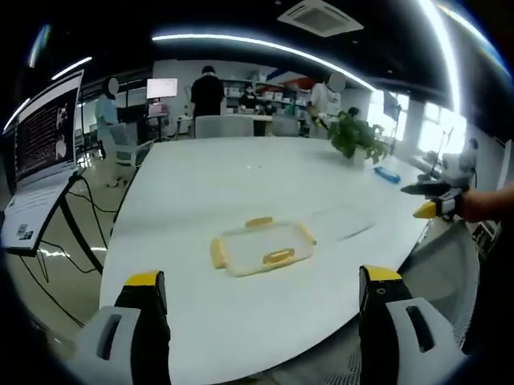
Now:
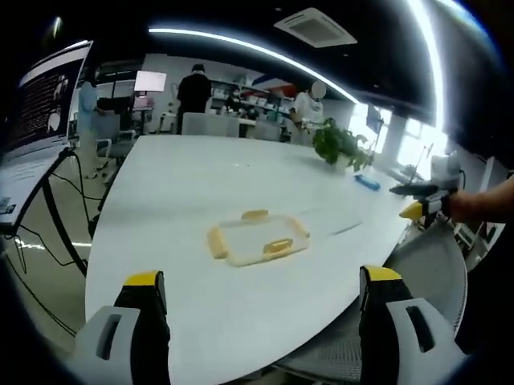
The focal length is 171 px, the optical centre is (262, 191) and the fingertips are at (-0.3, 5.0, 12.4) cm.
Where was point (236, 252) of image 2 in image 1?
[236, 263]
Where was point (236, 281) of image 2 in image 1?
[233, 292]
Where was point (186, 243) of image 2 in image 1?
[190, 253]
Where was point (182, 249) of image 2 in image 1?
[186, 258]
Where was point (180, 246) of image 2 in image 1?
[184, 256]
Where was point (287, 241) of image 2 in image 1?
[287, 251]
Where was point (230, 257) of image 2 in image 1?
[229, 267]
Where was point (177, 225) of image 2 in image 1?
[183, 235]
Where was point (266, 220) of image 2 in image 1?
[271, 226]
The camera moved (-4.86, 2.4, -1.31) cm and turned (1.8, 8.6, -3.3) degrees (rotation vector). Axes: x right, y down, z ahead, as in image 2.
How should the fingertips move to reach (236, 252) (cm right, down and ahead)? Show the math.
In image 1: (236, 263)
Lens distortion: small
With the camera's turn undone = (236, 263) rotated by (-1.8, -8.6, 3.3) degrees = (204, 270)
Parallax in x = 204 - 236 = -32 px
Pixels from centre = 204 - 262 = -58 px
Depth = (focal length × move right - pixels from centre × move ahead) / parallax = (171 × (-4.86) - (-58) × (-1.31)) / (-32) = (-831.06 - 75.98) / (-32) = -907.04 / (-32) = 28.3 cm
Right of the camera ≈ -4.4 cm
Down from the camera ≈ 10.6 cm
Offset = (right, down, depth) - fingertips = (-4.4, 10.6, 28.3) - (-0.3, 5.0, 12.4) = (-4.1, 5.6, 15.9) cm
Would closing now pinch that exact spot? no
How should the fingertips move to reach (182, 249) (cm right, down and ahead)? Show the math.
In image 1: (186, 258)
Lens distortion: too large to triangulate
Estimated depth ≈ 25.5 cm
Right of the camera ≈ -13.5 cm
Down from the camera ≈ 9.7 cm
Offset = (right, down, depth) - fingertips = (-13.5, 9.7, 25.5) - (-0.3, 5.0, 12.4) = (-13.2, 4.7, 13.1) cm
Would closing now pinch that exact spot? no
